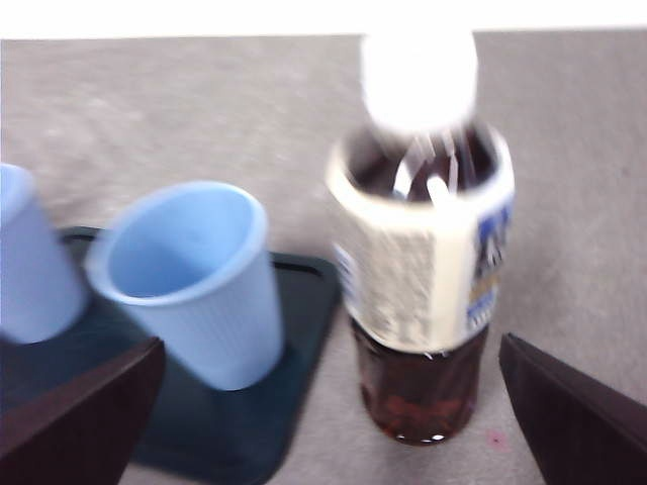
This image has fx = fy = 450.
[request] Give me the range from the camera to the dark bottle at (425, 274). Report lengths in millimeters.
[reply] 156 mm
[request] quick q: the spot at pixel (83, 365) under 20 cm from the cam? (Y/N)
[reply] N
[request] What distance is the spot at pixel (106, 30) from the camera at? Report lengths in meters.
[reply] 0.711 m
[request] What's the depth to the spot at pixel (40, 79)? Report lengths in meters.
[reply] 0.646 m
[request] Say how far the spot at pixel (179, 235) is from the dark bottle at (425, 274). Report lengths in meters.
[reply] 0.164 m
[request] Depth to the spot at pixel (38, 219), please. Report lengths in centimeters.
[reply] 28.6 cm
